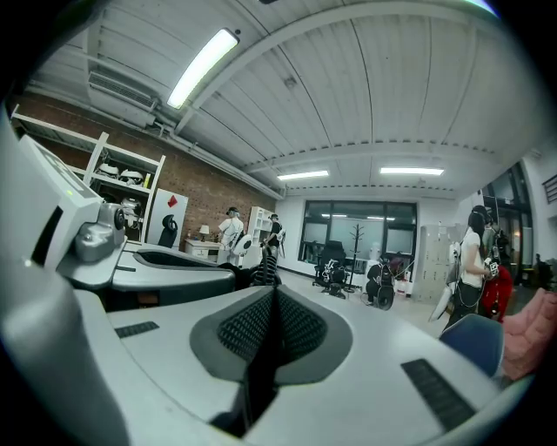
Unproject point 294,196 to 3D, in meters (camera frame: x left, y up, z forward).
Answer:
(-0.662, 0.943, 4.868)

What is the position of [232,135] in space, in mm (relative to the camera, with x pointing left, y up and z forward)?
(891, 1739, 2314)

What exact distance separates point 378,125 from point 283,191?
3.684 metres

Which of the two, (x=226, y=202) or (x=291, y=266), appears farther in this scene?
(x=291, y=266)

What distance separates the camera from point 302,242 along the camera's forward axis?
4.433 m

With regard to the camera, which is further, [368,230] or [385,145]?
[368,230]

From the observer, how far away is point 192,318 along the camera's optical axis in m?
0.050

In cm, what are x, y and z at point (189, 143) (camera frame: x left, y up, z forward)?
(175.4, 156.6, 212.2)

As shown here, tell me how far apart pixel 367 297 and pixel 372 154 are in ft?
9.942

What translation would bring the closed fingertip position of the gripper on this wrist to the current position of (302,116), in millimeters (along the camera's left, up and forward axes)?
(-398, 1669, 1583)

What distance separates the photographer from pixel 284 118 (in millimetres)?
1805

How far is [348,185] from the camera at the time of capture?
352.4 cm

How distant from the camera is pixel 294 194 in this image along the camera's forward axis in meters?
4.737

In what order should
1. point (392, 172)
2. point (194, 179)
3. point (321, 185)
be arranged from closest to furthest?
point (392, 172), point (194, 179), point (321, 185)

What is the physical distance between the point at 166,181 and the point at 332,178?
3.993m

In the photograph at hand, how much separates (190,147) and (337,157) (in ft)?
9.529

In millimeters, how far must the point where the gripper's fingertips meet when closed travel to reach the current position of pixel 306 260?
4419

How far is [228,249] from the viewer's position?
7.687ft

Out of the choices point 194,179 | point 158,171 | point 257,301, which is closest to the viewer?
point 257,301

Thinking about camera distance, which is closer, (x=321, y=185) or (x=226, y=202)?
(x=226, y=202)

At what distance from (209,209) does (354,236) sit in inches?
157.70

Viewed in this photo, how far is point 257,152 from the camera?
9.328 feet

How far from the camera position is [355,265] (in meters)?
3.174

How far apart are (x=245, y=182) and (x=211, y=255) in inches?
86.59

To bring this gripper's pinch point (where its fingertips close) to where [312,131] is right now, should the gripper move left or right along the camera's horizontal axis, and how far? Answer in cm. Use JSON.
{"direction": "right", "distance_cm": 62.5}

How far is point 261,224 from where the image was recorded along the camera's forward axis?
421.3 centimetres

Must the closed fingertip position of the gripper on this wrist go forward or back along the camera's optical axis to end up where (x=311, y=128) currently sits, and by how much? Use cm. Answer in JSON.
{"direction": "forward", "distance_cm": 179.4}
